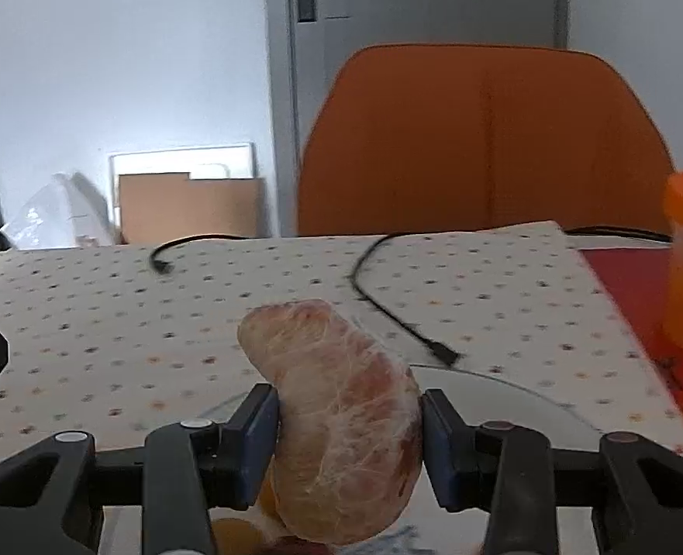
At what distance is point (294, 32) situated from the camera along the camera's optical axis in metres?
1.537

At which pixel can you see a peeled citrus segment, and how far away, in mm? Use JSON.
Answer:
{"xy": [339, 431], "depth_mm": 128}

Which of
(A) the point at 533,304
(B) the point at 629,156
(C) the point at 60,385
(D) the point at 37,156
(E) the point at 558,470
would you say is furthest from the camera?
(D) the point at 37,156

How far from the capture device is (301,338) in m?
0.156

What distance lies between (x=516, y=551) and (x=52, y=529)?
56 millimetres

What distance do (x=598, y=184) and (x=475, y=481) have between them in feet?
2.178

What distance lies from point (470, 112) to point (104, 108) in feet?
4.389

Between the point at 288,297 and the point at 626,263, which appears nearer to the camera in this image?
the point at 288,297

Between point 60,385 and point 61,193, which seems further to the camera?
point 61,193

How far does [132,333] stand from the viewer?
388 mm

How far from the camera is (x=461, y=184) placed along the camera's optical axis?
2.307 ft

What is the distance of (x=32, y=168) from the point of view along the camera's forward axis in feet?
5.621

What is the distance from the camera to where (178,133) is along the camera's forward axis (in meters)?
1.680

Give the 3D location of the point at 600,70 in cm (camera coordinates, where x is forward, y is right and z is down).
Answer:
(66.9, 33.8, -26.9)

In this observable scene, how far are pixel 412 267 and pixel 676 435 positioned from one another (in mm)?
256

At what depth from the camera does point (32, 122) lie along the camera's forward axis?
5.406ft

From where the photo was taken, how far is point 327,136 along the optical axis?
0.657m

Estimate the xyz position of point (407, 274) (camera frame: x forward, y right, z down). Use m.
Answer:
(0.452, 0.051, -0.002)
